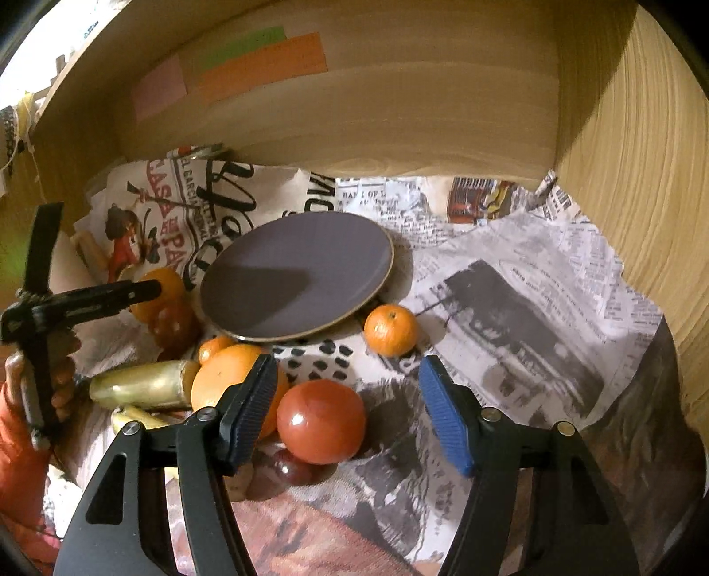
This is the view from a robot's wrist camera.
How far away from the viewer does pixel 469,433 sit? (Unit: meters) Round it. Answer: Maybe 0.06 meters.
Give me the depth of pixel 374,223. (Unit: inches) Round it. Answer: Pixel 374,223 sits about 11 inches away.
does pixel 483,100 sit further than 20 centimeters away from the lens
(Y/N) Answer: Y
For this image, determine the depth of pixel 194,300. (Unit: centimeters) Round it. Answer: The depth is 27 centimeters.
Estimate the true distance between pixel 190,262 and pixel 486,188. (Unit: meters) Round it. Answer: Close to 0.42 meters.
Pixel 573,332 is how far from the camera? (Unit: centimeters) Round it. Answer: Its depth is about 17 centimeters.
